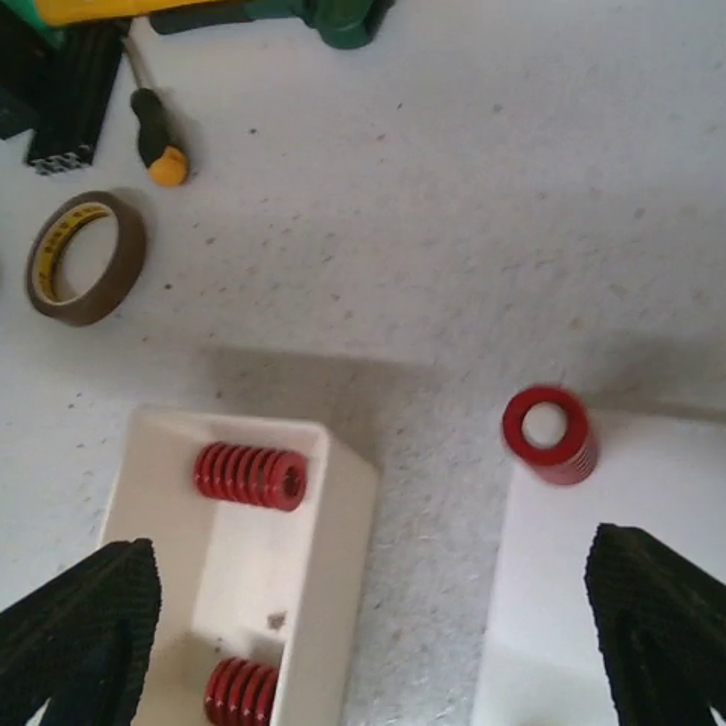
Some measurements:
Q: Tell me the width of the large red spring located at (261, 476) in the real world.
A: 2.7 centimetres.
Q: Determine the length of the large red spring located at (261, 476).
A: 5.8 centimetres.
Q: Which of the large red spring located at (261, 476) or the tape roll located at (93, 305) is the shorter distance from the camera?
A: The large red spring.
